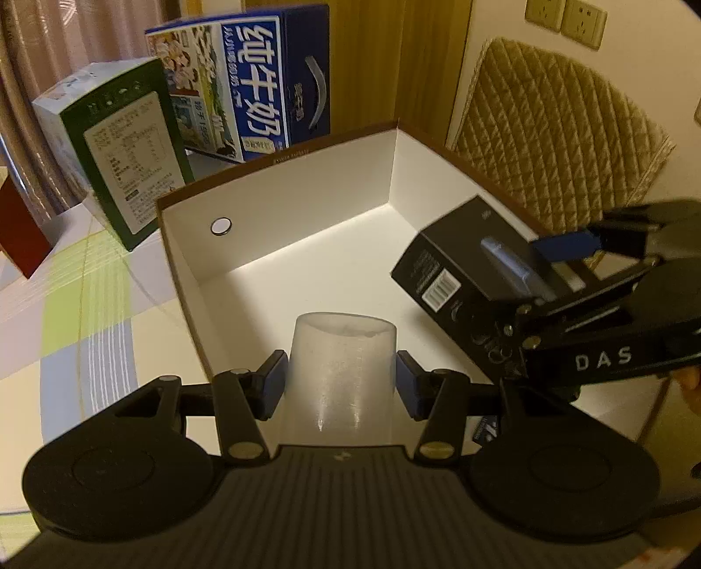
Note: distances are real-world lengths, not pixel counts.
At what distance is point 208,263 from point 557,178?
1.929 feet

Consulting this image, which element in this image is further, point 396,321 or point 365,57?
point 365,57

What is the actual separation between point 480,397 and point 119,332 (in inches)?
13.15

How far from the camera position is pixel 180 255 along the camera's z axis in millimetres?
249

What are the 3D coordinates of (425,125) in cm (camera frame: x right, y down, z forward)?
(19.9, -36.9, 71.2)

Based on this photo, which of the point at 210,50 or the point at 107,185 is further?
the point at 210,50

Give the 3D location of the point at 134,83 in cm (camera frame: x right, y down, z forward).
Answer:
(-21.0, -19.7, 23.7)

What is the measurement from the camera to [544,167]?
0.509 m

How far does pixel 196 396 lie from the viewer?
0.089m

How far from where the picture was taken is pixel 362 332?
0.145 meters

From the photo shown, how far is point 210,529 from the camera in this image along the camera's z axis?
0.122ft

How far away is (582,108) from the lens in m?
0.392

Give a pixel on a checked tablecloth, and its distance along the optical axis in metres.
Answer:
(75, 301), 0.297 metres

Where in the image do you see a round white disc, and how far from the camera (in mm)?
[220, 226], 277 mm

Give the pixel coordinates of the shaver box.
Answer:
[473,280]

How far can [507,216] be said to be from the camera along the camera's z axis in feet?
0.781

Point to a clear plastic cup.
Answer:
(339, 377)

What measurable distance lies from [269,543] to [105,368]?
1.038 feet

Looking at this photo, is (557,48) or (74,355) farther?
(557,48)

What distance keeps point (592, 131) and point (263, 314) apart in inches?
22.92

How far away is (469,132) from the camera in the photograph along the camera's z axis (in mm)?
623
